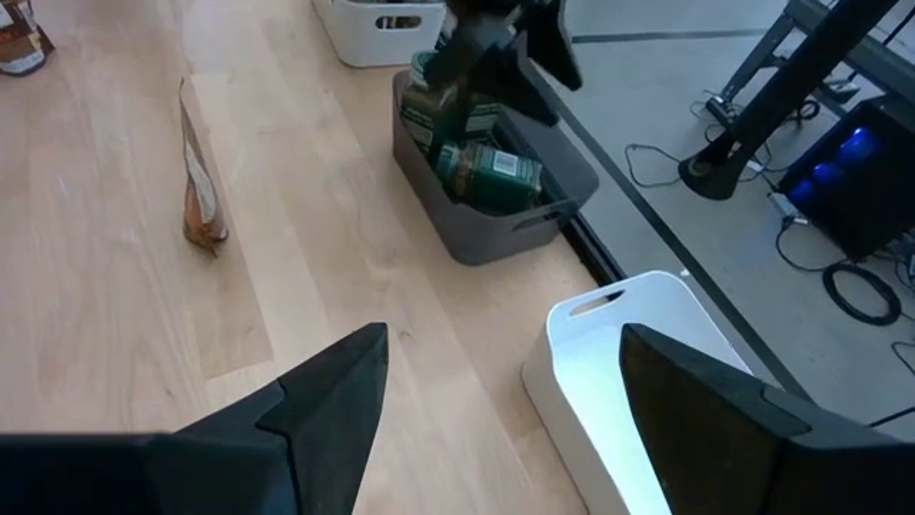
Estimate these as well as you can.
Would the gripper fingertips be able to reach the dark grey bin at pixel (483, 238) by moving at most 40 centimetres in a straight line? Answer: Yes.
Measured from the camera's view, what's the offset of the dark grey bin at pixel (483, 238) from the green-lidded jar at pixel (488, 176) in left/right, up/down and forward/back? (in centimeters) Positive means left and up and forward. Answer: 0.6, -6.1, -4.2
